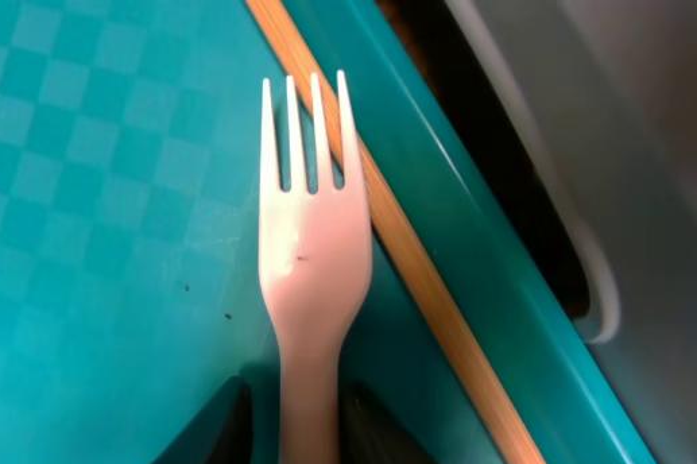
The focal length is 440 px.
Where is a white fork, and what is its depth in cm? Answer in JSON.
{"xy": [314, 224], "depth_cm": 9.6}
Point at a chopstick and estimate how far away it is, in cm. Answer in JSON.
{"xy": [461, 348], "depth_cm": 9.5}
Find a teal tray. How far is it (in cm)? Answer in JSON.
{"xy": [62, 109], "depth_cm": 11.5}
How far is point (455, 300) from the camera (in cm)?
9.5
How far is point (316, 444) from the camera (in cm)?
9.1
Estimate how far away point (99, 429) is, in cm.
10.8
